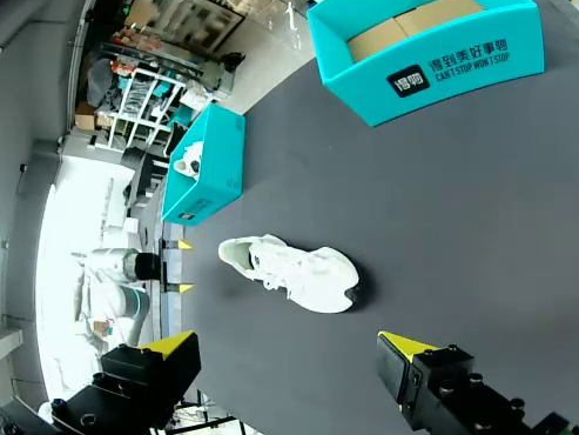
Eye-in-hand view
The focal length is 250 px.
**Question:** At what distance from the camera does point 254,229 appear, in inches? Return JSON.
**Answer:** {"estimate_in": 24.3}

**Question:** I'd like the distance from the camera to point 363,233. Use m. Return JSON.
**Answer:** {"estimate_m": 0.393}

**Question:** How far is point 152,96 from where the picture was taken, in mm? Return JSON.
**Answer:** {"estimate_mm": 3124}

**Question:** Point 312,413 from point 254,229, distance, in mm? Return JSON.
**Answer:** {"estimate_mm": 449}

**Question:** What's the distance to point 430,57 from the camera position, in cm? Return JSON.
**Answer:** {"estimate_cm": 24.3}

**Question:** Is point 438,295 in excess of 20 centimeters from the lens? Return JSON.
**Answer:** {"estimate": true}

